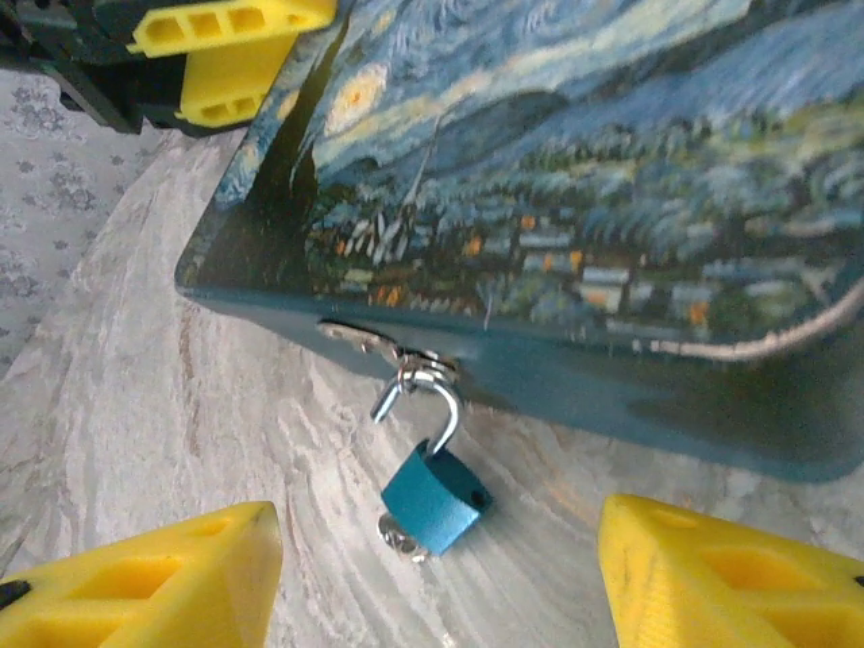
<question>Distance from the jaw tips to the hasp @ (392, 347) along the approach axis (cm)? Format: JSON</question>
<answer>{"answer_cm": 3.1}</answer>
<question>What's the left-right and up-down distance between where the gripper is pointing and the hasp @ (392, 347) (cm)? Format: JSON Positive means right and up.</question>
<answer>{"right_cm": -1.0, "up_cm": 1.9}</answer>
